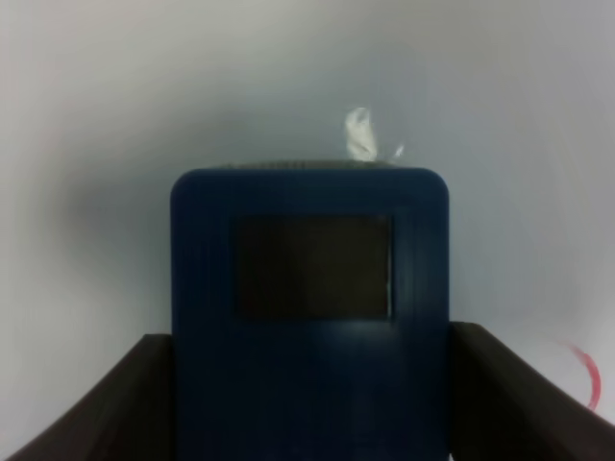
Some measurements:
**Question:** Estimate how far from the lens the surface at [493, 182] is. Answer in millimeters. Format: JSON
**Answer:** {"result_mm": 149}

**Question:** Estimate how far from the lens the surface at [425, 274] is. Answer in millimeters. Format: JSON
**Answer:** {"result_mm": 112}

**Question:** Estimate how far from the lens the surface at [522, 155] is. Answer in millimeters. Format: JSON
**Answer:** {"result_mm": 149}

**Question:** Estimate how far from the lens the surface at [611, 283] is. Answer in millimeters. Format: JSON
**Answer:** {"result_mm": 151}

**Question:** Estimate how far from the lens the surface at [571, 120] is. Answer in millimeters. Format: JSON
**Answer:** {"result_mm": 149}

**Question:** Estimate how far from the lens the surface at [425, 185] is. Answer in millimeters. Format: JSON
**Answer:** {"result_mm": 112}

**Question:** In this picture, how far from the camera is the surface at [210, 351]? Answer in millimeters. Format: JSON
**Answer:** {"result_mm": 110}

